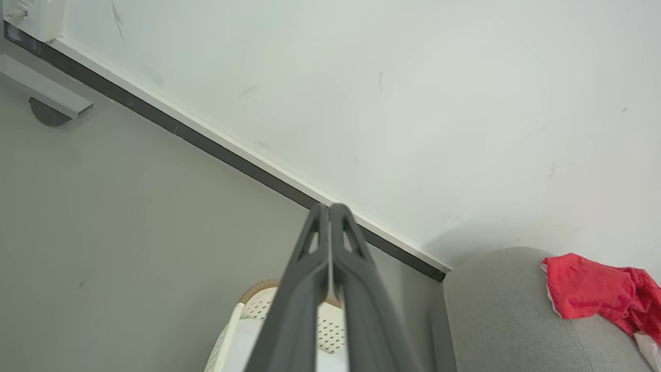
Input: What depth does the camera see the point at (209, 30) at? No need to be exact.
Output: The estimated depth of the point at (209, 30) from the camera is 22 inches.
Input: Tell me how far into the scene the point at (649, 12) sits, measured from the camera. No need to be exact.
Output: The depth of the point at (649, 12) is 18 inches.
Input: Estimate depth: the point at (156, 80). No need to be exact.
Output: The camera is separated from the point at (156, 80) by 25 inches.
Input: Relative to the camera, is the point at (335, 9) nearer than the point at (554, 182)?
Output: yes
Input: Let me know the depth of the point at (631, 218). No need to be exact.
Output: In this image, the depth of the point at (631, 218) is roughly 28 inches.
